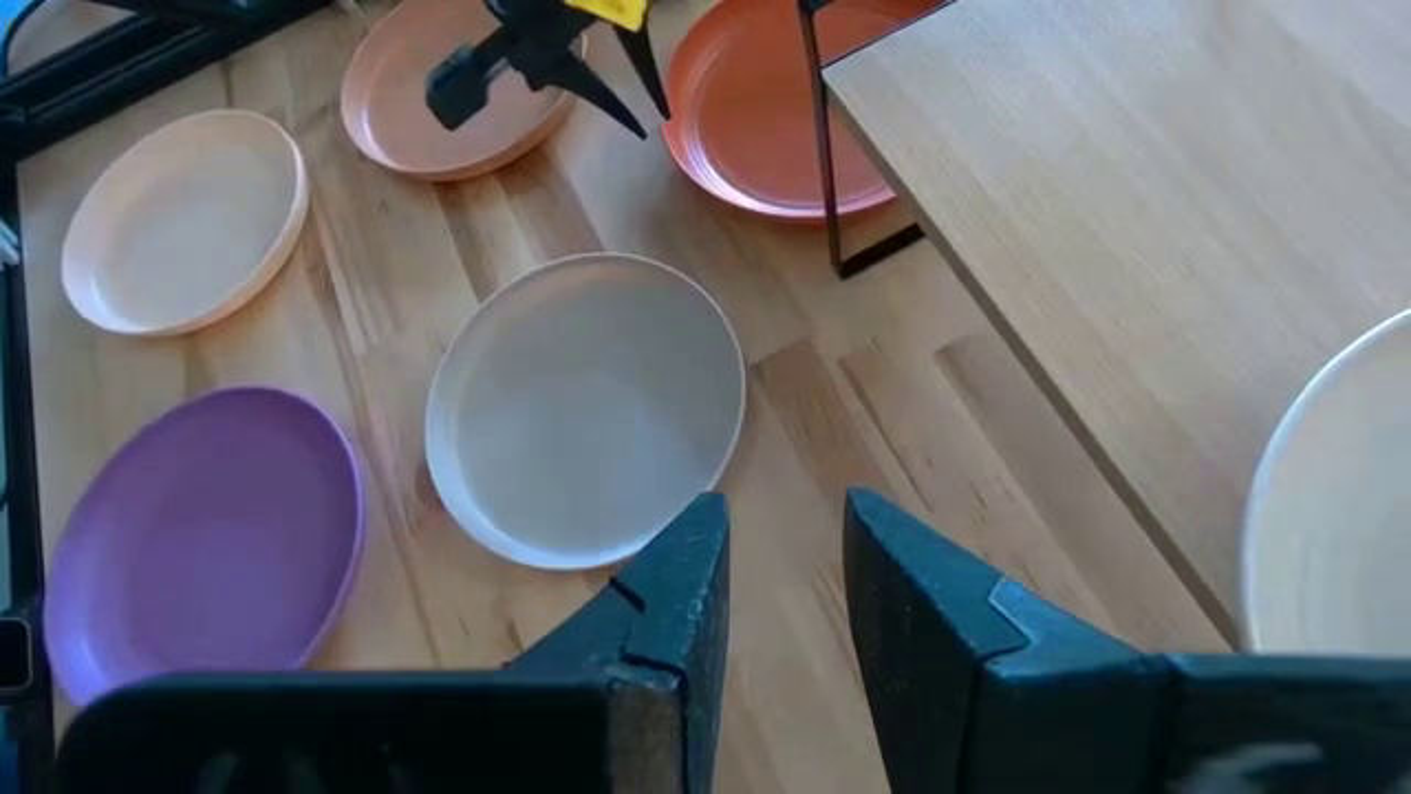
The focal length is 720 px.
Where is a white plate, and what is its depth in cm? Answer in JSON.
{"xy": [585, 406], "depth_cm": 41.8}
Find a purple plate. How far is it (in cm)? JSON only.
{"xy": [208, 552], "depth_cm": 42.4}
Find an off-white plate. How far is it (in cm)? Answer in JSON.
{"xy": [1330, 495], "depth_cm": 18.8}
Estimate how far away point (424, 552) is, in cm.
40.6
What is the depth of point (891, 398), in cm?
39.2
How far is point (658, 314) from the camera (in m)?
0.43
